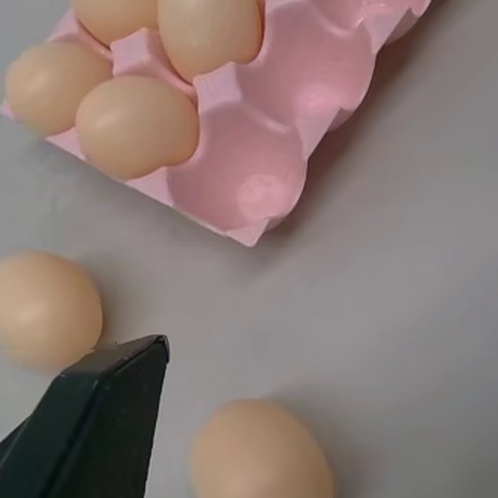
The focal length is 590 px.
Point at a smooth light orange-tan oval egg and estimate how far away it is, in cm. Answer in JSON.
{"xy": [50, 78], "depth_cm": 22.5}
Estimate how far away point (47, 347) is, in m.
0.207
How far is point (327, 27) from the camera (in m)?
0.223
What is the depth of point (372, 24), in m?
0.207
